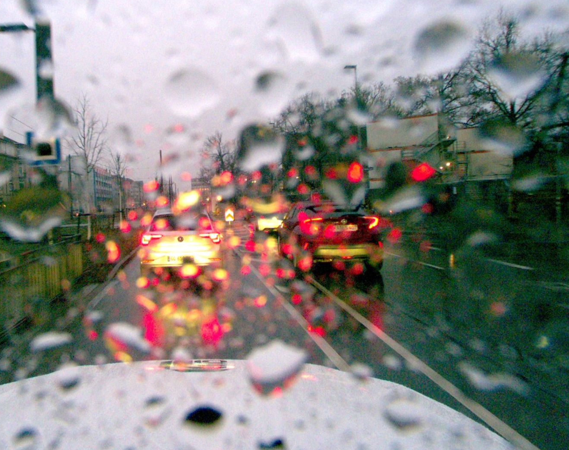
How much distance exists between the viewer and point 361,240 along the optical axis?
28.6ft

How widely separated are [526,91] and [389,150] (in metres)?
19.7

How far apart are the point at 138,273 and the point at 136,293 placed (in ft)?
1.19

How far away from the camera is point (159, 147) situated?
729 cm

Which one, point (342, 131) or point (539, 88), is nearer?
point (342, 131)

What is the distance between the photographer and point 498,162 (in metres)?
52.7

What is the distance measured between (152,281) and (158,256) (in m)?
0.48

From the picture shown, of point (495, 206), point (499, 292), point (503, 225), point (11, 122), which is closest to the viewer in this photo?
point (11, 122)

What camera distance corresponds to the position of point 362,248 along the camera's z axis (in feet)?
28.5

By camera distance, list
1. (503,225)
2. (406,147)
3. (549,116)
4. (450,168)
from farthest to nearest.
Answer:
(450,168) > (406,147) > (549,116) > (503,225)

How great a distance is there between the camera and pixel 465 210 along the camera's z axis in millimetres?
28188

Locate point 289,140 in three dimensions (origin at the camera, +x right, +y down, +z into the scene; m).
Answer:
(0.02, -11.80, 60.30)

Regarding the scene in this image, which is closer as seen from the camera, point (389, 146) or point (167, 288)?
point (167, 288)

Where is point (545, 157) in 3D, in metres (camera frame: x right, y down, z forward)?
(12.33, -3.40, 24.18)

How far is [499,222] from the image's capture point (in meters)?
25.1

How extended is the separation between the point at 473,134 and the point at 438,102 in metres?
14.2

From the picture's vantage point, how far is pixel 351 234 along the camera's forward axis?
27.7 ft

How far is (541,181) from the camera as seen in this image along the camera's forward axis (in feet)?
79.1

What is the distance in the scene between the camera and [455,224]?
936 inches

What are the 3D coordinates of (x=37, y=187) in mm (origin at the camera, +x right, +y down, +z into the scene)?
(-23893, -3514, 35814)

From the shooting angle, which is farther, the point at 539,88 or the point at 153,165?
the point at 539,88

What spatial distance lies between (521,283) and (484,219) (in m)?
18.1

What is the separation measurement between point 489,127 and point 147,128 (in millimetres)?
52314
